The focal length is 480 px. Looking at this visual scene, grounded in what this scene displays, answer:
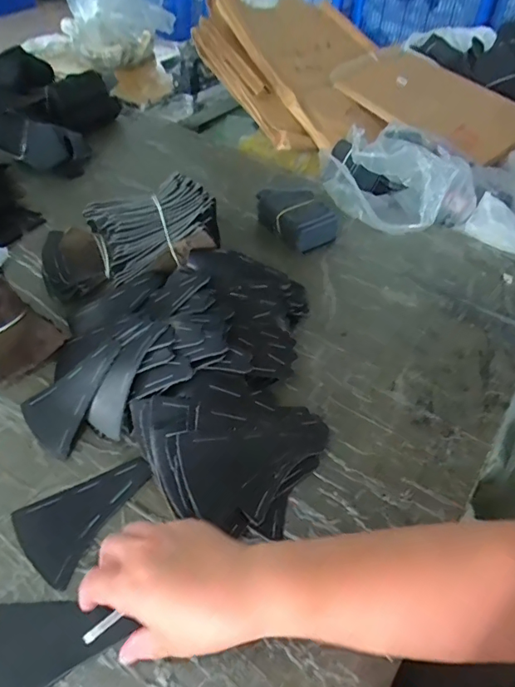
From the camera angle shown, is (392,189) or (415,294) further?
(392,189)

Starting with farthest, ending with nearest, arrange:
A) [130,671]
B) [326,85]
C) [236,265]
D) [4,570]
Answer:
[326,85] > [236,265] > [4,570] > [130,671]

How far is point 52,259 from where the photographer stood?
59.2 centimetres

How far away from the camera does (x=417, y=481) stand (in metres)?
0.452

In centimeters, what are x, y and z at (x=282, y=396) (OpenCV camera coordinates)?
(2.6, 5.6, 51.6)

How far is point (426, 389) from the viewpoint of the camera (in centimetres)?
52.8

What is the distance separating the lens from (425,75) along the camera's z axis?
1012 mm

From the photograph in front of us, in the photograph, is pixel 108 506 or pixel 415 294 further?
pixel 415 294

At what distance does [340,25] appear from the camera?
1050 millimetres

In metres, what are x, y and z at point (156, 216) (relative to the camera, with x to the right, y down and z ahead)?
(-0.126, -0.159, 0.606)

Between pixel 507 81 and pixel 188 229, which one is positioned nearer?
pixel 188 229

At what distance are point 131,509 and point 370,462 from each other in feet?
0.745

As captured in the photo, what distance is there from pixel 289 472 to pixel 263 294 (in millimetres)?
214

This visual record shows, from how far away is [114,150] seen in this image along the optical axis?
0.829 m

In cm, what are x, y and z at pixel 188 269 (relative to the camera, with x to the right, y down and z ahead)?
(-8.2, -8.9, 58.2)

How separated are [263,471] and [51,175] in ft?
2.037

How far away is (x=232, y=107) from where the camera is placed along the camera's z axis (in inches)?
37.54

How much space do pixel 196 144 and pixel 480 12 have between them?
62.94 inches

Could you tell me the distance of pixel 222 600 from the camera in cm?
30.8

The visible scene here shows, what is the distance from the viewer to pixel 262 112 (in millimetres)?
847

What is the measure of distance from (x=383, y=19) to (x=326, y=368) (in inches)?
85.34

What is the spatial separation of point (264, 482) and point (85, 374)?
217 millimetres

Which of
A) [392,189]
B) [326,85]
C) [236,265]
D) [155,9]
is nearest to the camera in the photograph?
[236,265]
